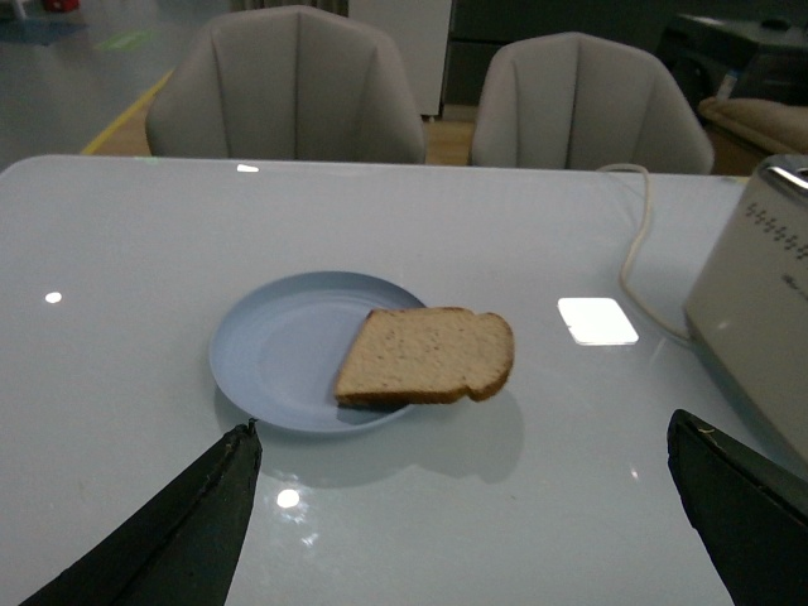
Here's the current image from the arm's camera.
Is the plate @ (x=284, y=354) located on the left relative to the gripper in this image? Yes.
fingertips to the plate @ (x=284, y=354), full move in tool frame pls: Left 0.114 m, then down 0.186 m, then forward 0.287 m.
